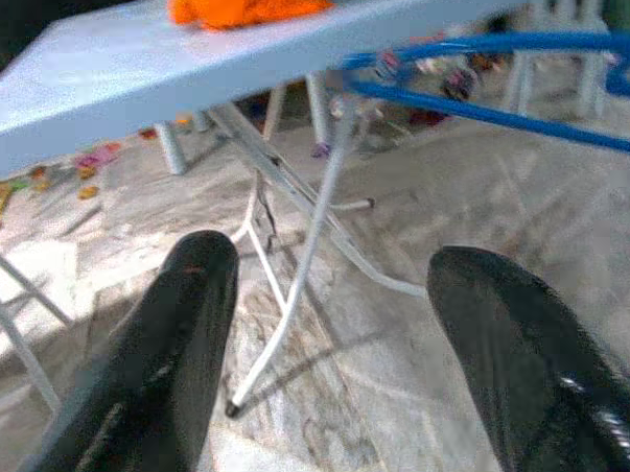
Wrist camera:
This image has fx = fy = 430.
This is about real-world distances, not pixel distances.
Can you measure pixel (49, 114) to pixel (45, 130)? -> 1.6 cm
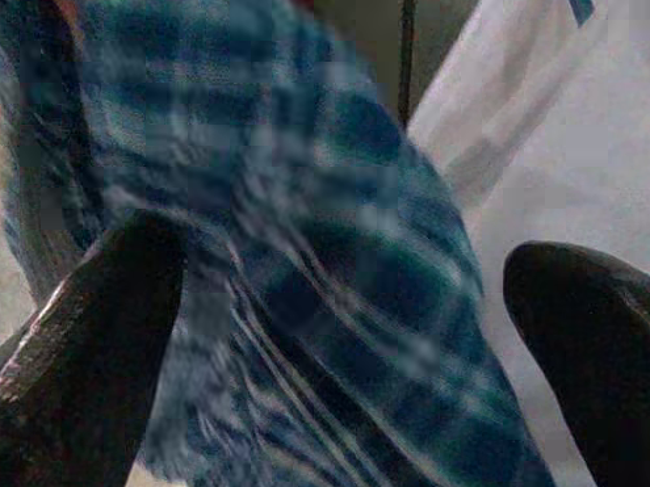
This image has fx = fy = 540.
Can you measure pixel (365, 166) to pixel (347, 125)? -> 0.7 cm
